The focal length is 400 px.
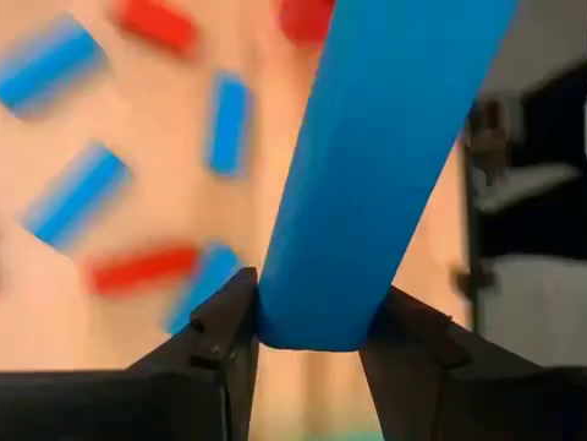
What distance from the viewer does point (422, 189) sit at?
0.07m

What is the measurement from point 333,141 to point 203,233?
253 millimetres

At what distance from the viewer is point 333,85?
0.213 ft

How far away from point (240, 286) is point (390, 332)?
36mm

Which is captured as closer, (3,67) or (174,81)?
(3,67)

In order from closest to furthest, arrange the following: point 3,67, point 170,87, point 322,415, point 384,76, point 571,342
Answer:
point 384,76, point 3,67, point 170,87, point 322,415, point 571,342

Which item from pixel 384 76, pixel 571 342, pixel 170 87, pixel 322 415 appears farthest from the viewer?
pixel 571 342

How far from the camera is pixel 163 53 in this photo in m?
0.31

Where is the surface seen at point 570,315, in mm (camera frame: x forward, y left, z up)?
(1577, -1072, -368)

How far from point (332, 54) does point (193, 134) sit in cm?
26.4

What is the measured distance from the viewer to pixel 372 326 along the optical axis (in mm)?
88

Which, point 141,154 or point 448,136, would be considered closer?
point 448,136

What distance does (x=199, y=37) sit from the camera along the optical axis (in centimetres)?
31.7

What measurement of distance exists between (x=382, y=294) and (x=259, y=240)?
24.5 cm

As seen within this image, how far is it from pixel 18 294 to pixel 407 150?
28.1 cm

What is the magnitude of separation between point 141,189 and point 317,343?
0.790 feet

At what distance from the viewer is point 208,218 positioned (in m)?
0.31

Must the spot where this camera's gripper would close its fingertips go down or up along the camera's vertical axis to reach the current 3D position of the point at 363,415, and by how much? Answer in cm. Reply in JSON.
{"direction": "down", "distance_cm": 15.3}

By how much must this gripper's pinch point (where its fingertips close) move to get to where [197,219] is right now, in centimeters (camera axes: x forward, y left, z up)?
(19.6, 7.9, 2.1)

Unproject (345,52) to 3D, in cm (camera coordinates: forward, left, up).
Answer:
(6.3, -0.8, 2.6)

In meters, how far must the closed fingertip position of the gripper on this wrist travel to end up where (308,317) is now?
0.03

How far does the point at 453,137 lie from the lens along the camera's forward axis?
0.07 m

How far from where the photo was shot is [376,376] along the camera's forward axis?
8.8 centimetres

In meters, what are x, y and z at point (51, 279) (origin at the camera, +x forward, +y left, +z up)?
(0.262, 0.166, -0.041)

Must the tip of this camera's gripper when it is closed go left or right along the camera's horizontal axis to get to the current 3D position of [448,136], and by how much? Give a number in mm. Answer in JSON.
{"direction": "right", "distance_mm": 22}

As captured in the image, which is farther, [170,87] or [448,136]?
[170,87]

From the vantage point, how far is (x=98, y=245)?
276mm
